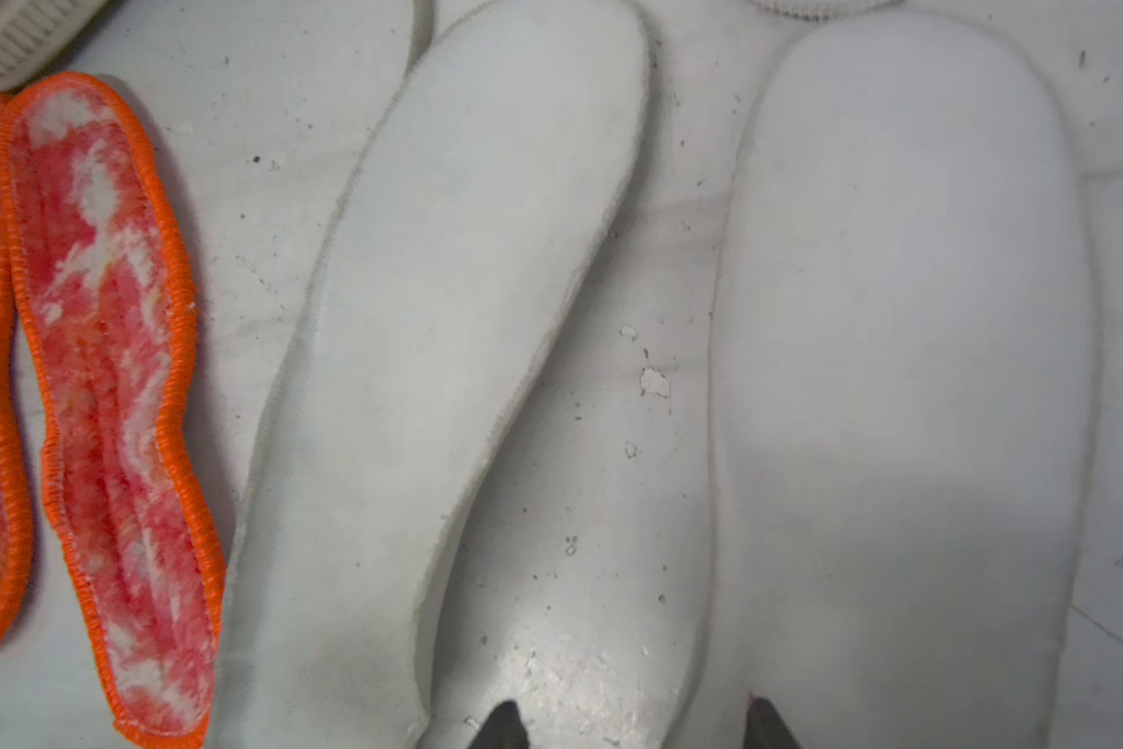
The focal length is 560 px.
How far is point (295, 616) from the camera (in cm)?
16.2
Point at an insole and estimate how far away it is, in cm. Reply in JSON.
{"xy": [487, 188], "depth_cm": 16.6}
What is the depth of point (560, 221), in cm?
15.9
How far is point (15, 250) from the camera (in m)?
0.22
